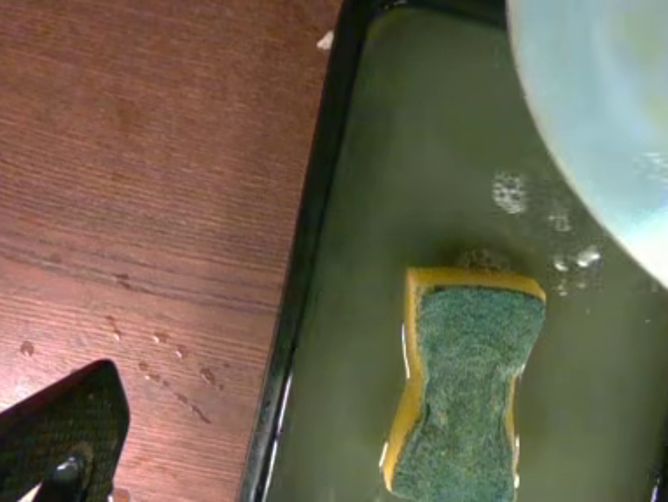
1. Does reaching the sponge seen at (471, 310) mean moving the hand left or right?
right
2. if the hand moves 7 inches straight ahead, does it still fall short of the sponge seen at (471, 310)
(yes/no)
No
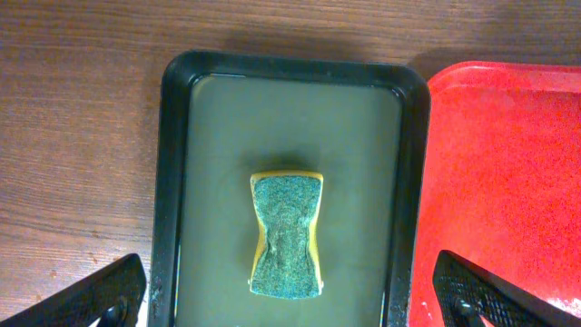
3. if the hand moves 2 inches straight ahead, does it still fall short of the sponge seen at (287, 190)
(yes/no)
Yes
